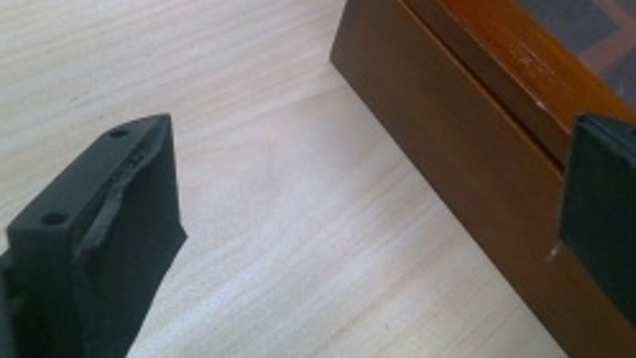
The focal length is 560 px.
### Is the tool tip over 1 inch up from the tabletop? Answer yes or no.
yes

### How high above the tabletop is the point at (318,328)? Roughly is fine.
0 inches

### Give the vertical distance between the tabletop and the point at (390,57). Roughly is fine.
1 inch

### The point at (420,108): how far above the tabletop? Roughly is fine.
1 inch

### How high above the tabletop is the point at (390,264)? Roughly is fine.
0 inches

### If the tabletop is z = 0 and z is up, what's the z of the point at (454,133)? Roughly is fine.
1 inch

